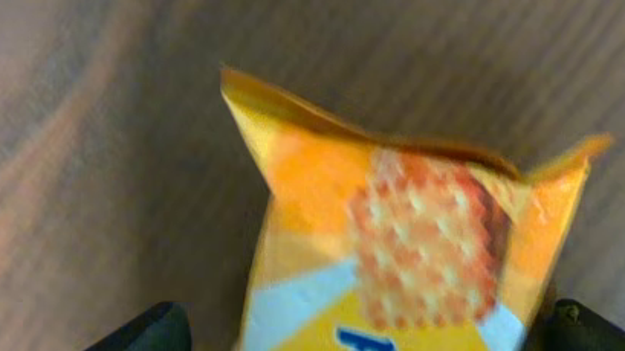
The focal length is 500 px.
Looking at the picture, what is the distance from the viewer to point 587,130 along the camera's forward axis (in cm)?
9.1

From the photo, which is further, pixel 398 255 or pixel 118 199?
pixel 118 199

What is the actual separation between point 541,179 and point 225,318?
0.075 m

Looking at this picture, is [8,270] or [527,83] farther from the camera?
[8,270]

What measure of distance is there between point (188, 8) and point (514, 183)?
0.259 feet

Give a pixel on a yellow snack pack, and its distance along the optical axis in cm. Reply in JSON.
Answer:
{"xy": [395, 286], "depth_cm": 8.0}

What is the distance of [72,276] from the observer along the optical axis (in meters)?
0.127

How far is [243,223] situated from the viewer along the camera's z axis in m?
0.113

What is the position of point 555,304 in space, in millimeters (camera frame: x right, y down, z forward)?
(47, 25, 91)

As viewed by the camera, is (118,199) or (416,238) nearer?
(416,238)

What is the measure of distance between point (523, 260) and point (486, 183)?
1.5 cm

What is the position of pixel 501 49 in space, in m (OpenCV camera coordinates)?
(0.038, -0.025, 0.094)

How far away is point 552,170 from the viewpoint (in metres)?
0.088

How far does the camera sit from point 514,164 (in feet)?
0.312

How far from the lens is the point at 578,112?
0.299 feet

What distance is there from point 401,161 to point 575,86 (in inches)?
1.62

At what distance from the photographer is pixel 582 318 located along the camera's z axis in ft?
0.272

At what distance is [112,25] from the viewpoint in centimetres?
11.8
